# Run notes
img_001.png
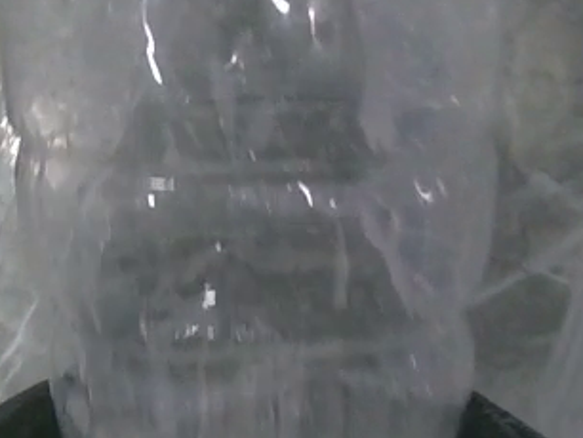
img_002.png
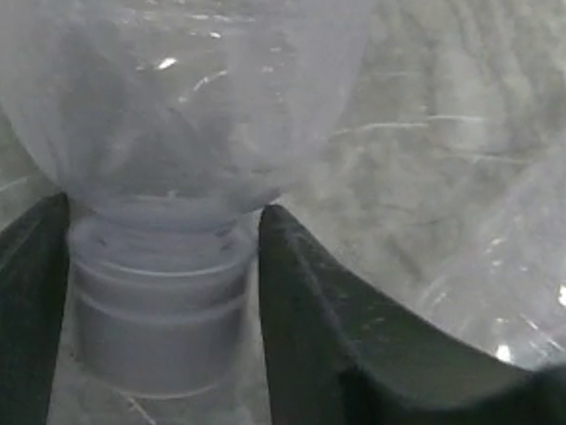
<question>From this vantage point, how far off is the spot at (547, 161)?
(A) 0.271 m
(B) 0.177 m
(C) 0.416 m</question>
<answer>(B)</answer>
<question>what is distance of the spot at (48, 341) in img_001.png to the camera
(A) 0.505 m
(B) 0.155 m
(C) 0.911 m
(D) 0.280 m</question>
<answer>(B)</answer>
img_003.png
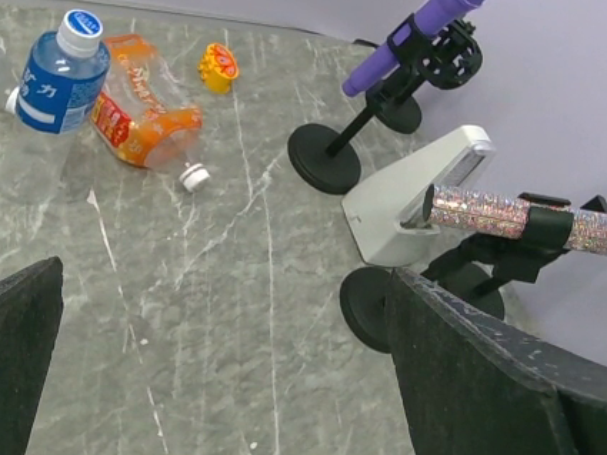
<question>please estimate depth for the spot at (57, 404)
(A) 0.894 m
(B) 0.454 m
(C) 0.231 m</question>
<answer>(B)</answer>
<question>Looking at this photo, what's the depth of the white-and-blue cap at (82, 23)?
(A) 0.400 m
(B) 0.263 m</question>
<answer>(A)</answer>
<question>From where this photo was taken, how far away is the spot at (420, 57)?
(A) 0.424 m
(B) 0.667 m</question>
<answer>(B)</answer>
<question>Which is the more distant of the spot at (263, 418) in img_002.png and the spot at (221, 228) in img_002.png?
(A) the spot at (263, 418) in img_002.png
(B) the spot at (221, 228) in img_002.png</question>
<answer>(A)</answer>
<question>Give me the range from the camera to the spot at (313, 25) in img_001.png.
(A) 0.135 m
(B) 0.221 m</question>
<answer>(A)</answer>
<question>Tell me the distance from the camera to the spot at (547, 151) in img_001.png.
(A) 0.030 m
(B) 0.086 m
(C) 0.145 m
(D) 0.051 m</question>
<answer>(C)</answer>
